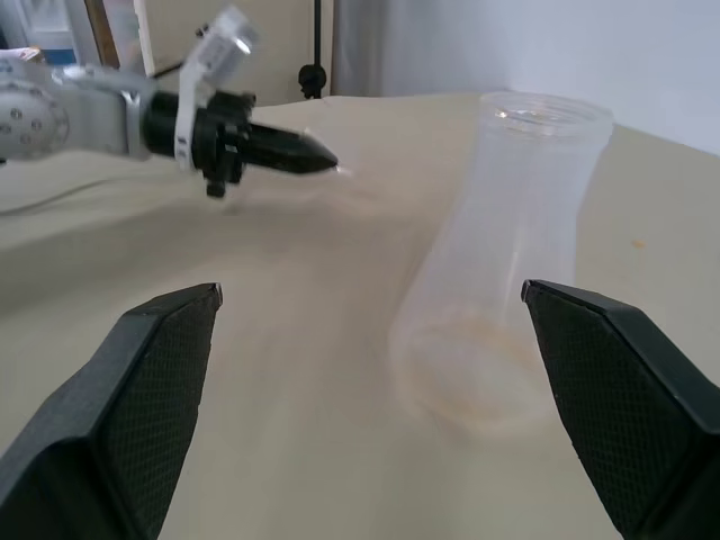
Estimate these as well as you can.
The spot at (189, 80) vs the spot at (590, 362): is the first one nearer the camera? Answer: no
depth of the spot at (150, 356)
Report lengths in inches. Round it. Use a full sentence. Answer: The spot at (150, 356) has a depth from the camera of 3 inches.
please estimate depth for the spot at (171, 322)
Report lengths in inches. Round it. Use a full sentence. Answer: From the lens, the spot at (171, 322) is about 3 inches away.
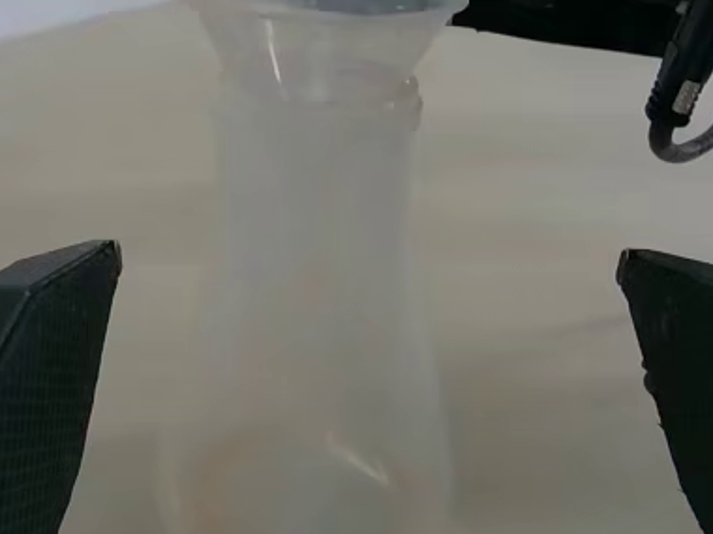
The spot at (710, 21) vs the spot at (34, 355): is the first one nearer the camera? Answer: no
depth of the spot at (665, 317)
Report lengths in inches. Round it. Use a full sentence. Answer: The spot at (665, 317) has a depth from the camera of 4 inches.
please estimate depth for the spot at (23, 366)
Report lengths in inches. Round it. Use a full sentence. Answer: From the lens, the spot at (23, 366) is about 3 inches away.
